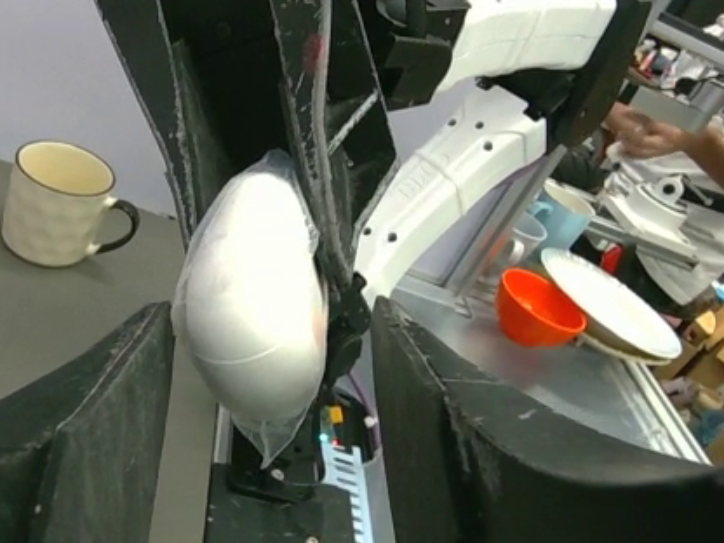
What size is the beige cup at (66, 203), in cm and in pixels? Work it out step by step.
Physical size ≈ 10.9 cm
Opposite edges: (6, 203), (131, 203)
Size in the image = 131 - 6 = 125 px
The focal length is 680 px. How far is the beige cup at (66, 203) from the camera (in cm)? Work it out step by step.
Depth = focal length * physical size / size in the image = 680 * 10.9 / 125 = 59.3 cm
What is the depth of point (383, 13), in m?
0.309
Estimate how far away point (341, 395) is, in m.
0.639
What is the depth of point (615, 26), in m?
0.465
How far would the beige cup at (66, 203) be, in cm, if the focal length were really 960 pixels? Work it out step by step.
Depth = focal length * physical size / size in the image = 960 * 10.9 / 125 = 83.7 cm
